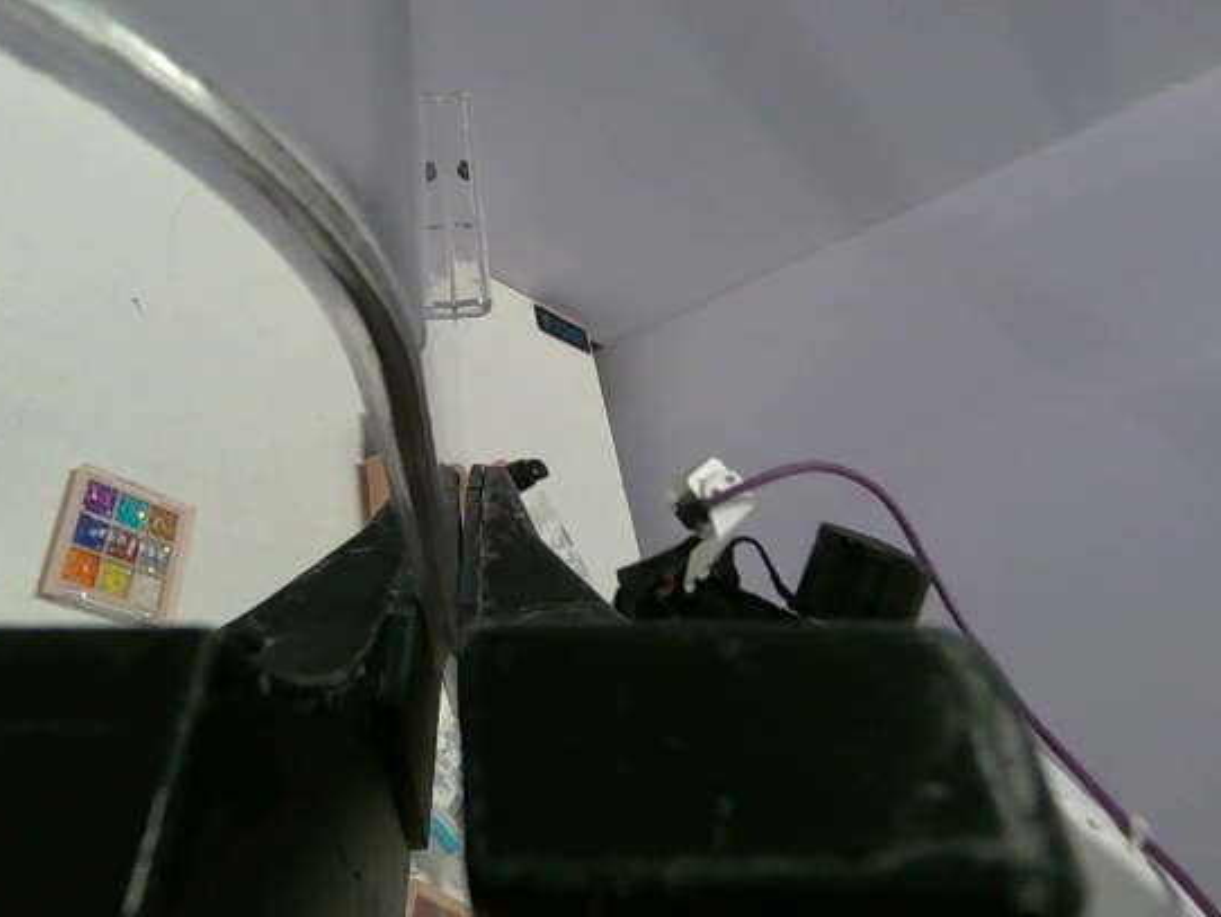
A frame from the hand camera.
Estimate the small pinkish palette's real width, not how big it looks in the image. 71 millimeters
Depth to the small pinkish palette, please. 472 millimeters
